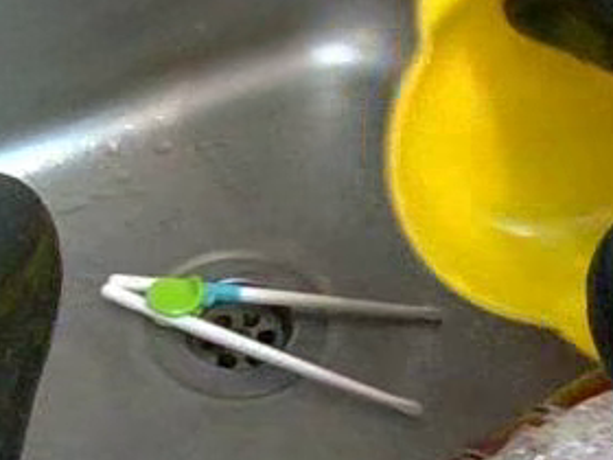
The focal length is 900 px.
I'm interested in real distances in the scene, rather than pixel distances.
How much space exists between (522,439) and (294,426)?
0.234m

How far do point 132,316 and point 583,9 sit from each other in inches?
10.04

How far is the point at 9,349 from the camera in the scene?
0.271ft

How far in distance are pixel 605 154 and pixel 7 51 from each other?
28.4 cm

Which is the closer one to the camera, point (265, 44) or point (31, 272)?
point (31, 272)

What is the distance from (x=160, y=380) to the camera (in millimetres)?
385

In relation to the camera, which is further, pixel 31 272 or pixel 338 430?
pixel 338 430

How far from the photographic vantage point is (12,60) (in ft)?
1.364

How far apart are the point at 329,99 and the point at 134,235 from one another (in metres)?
0.144

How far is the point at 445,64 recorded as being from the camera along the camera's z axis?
249 millimetres

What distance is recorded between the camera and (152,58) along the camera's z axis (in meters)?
0.464

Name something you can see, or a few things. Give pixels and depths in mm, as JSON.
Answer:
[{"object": "bowl", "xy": [546, 147], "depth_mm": 260}, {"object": "green clip", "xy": [176, 296], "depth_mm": 404}]

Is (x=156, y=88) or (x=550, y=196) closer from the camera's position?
(x=550, y=196)

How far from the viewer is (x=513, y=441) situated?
14.8 cm

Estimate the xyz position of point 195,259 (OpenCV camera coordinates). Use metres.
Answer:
(-0.055, 0.014, 0.433)

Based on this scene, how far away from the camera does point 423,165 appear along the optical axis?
0.255 meters

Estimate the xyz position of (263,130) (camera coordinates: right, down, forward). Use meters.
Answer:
(-0.025, -0.056, 0.492)

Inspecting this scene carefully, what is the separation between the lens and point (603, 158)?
256mm
